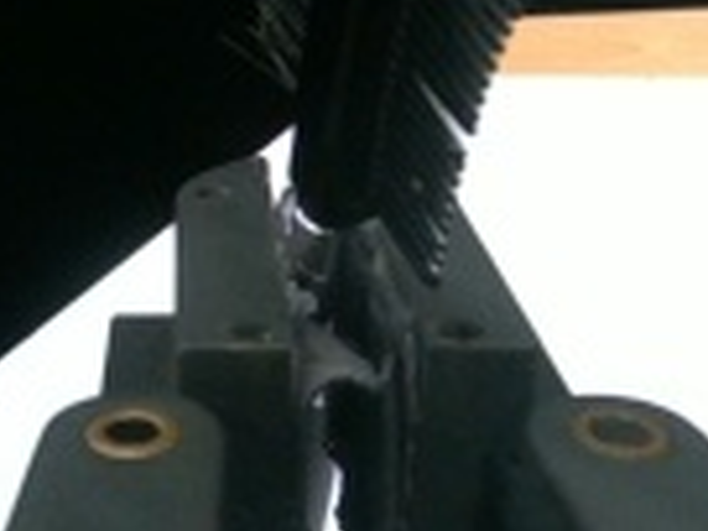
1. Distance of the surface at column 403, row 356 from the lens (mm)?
about 82 millimetres
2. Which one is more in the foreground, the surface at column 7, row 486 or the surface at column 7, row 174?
the surface at column 7, row 486
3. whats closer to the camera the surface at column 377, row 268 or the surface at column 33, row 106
the surface at column 377, row 268
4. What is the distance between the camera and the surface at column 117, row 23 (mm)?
about 1312 millimetres
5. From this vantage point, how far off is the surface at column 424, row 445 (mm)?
about 81 millimetres
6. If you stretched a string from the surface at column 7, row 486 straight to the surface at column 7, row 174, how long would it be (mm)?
about 870 millimetres
